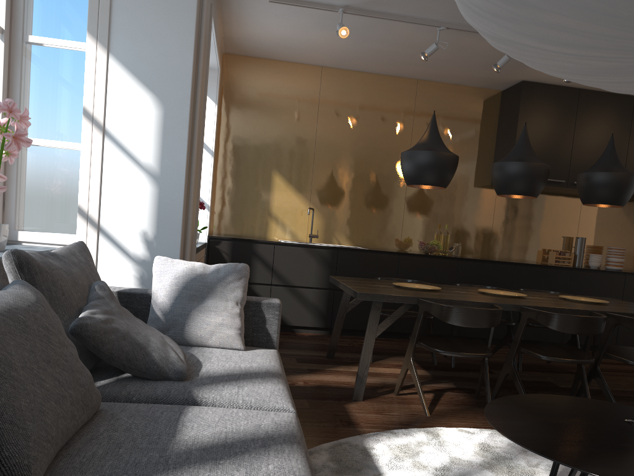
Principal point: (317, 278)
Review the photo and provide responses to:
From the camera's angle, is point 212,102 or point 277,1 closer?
point 277,1

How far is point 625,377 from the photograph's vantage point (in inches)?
188

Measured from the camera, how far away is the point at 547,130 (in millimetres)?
5821

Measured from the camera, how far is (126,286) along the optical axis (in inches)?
122

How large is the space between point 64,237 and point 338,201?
3.52 meters

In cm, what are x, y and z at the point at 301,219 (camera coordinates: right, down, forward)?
(-17, -66, 603)

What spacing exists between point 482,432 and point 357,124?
13.0ft

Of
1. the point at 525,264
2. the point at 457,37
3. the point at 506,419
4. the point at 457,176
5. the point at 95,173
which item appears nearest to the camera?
the point at 506,419

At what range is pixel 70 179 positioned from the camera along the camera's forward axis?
19795mm

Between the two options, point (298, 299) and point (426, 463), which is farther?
point (298, 299)

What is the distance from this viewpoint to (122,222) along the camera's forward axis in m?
3.06

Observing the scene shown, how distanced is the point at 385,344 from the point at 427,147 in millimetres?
2159

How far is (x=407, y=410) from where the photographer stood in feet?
10.9

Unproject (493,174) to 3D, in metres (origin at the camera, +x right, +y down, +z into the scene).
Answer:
(1.29, -0.76, 4.00)

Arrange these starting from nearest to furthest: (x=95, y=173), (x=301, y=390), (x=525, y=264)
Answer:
(x=95, y=173) < (x=301, y=390) < (x=525, y=264)

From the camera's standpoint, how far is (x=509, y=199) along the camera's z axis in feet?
20.8

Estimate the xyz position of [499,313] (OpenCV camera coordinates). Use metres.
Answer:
(1.08, 0.20, 3.23)

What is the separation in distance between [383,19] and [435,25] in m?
0.42

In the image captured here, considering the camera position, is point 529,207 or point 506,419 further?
point 529,207

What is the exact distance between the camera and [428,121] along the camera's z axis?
20.1ft

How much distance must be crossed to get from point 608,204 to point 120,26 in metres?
3.47

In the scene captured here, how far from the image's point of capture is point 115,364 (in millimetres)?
1919

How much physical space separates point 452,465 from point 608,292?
4.23 meters
